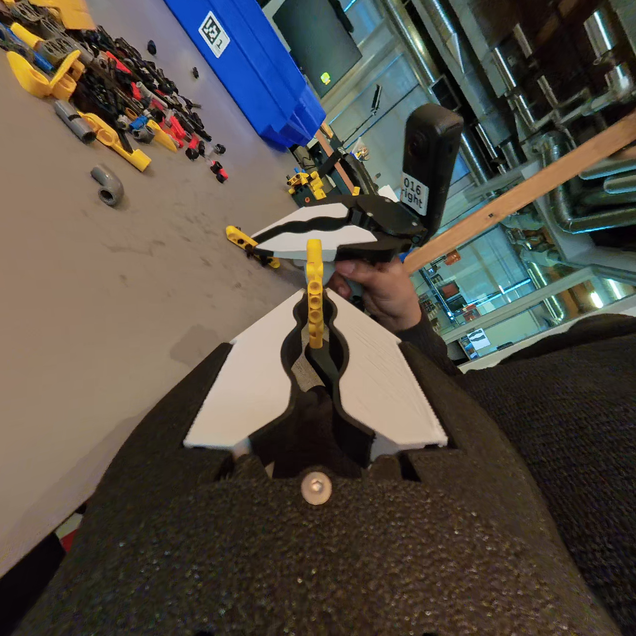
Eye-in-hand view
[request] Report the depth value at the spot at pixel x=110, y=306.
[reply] It's roughly 10.5 centimeters from the lens.
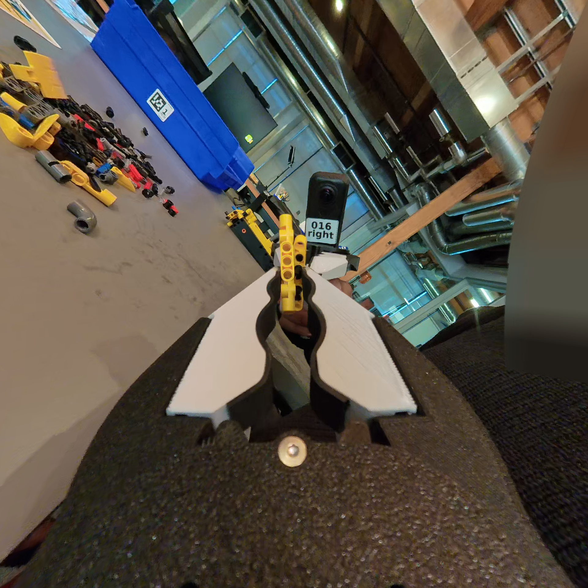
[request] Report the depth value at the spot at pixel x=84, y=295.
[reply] It's roughly 11.3 centimeters from the lens.
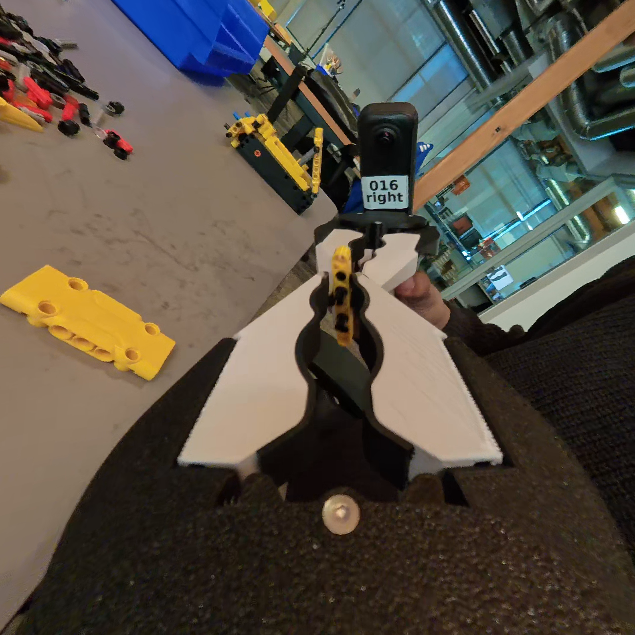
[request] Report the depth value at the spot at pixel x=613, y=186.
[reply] It's roughly 296.8 centimeters from the lens.
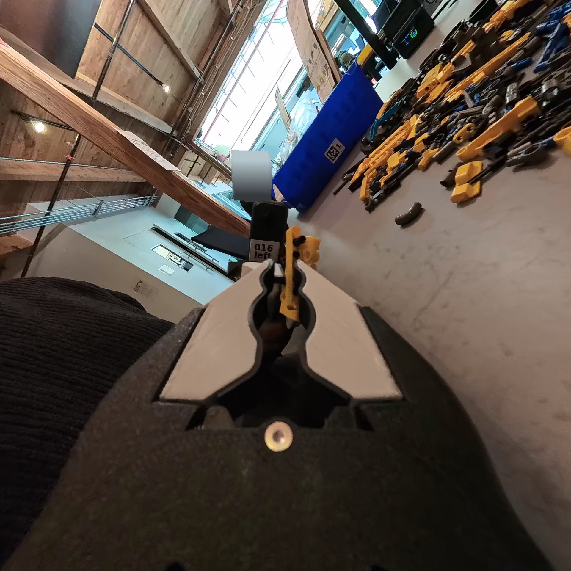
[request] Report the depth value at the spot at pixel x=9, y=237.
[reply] It's roughly 326.0 centimeters from the lens.
